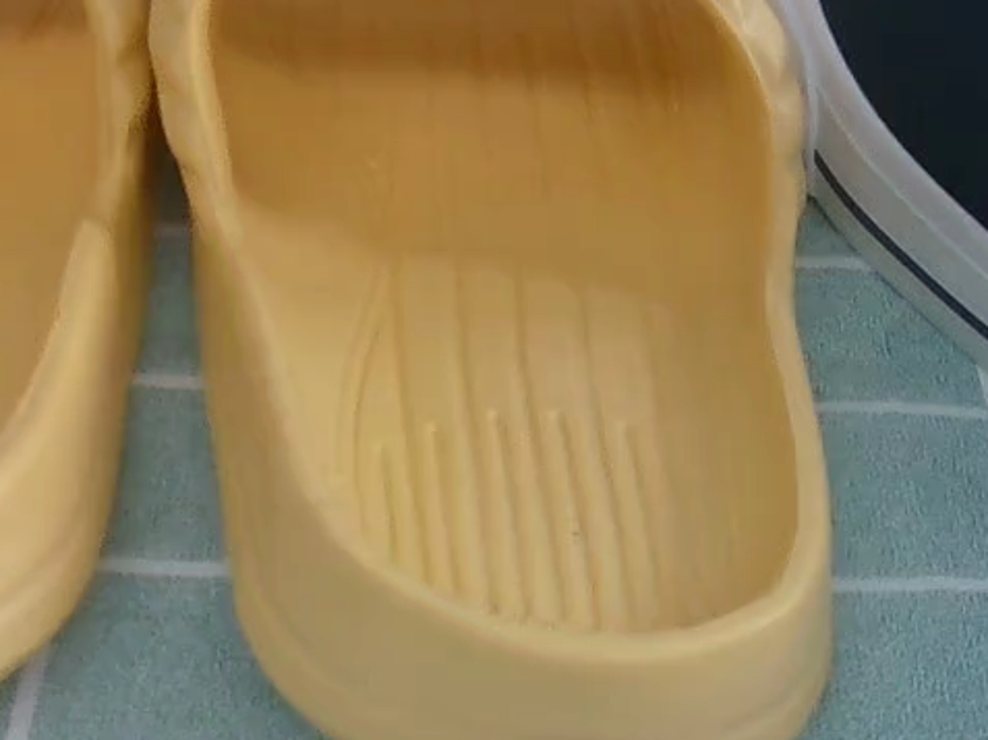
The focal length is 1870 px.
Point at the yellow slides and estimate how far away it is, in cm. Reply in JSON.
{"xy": [496, 318], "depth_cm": 29.2}
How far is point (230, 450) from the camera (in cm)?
25.5
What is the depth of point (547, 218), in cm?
31.0
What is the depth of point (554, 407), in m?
0.279
